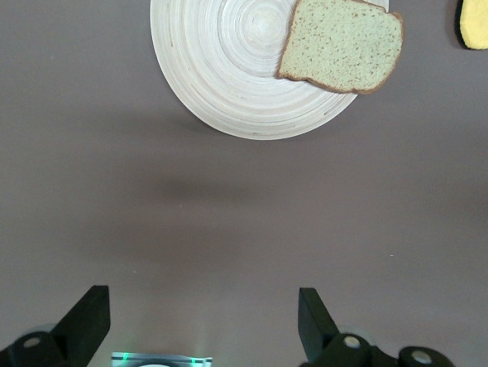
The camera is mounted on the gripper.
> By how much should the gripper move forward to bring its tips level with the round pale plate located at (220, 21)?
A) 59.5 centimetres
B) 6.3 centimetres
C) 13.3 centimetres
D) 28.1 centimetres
D) 28.1 centimetres
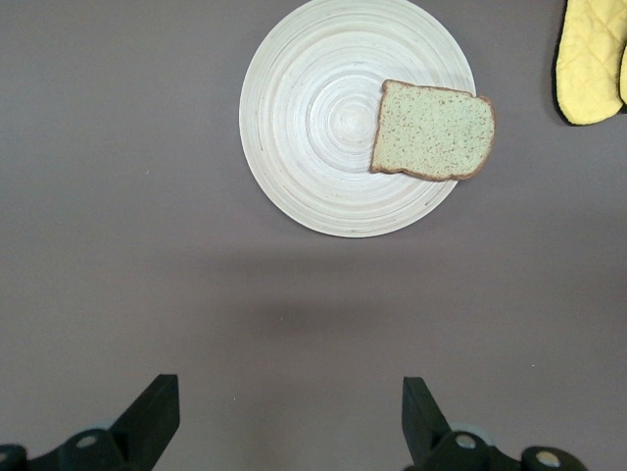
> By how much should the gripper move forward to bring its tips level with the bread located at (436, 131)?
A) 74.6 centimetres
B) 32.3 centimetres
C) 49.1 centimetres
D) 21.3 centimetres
B) 32.3 centimetres
